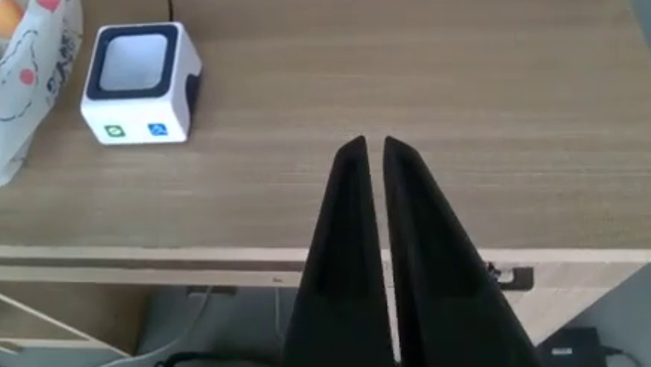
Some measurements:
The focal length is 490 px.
How far does the surface at (233, 243) lie from the point of view of this shot in mm?
420

Check whether the distance from the camera to the surface at (312, 90) is below 200 mm. Answer yes or no.
no

Estimate how far from the lens the surface at (355, 49) is. I need it in mm.
536

Next, the distance between the surface at (489, 46) and the surface at (312, 90). I need it in mm.
202

How far apart are the surface at (200, 99) and the surface at (133, 6) in real space, point to point in mm?
186

Give me the difference in range between the surface at (133, 6) and the surface at (422, 136), the first being farther. I need it in mm.
121

Length of the straight line joining the surface at (355, 49) and the surface at (422, 136) in mm?
135

How far from the camera would you say the surface at (200, 99) is in mm?
508

